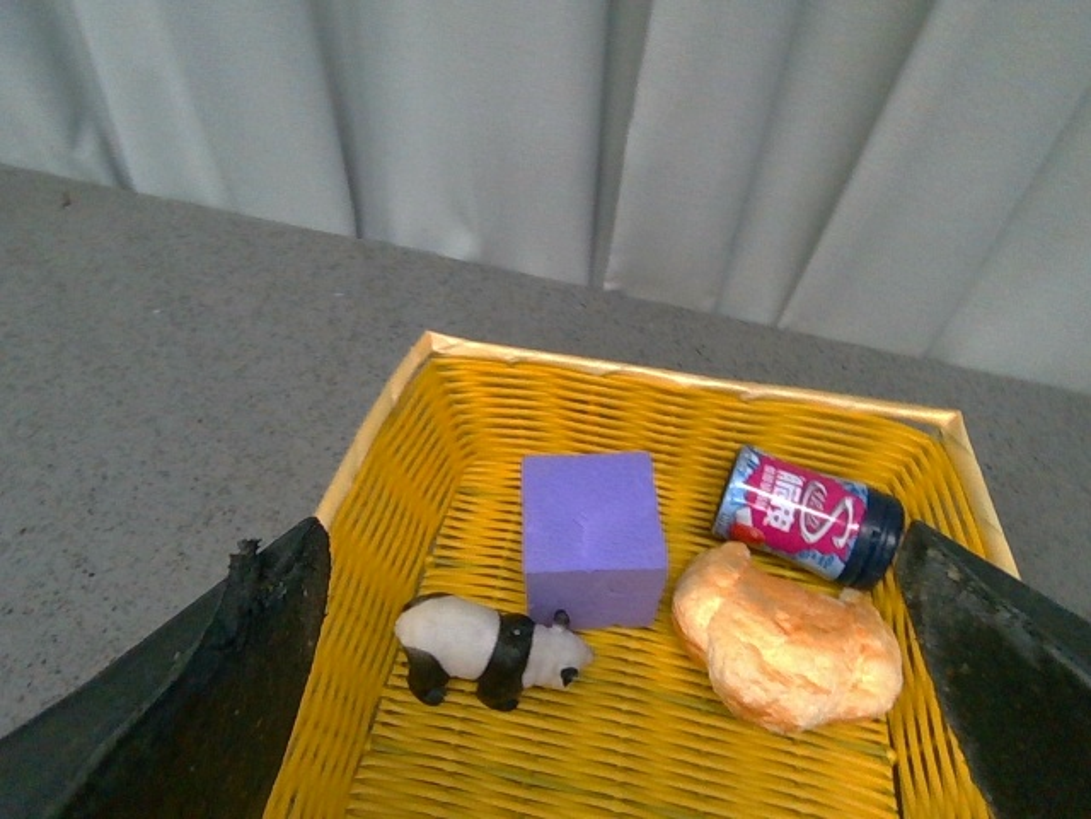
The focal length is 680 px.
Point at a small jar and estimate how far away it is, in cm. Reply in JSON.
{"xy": [839, 528], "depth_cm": 30.0}
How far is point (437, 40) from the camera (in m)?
0.401
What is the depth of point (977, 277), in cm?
41.3
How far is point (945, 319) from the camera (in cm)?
43.7
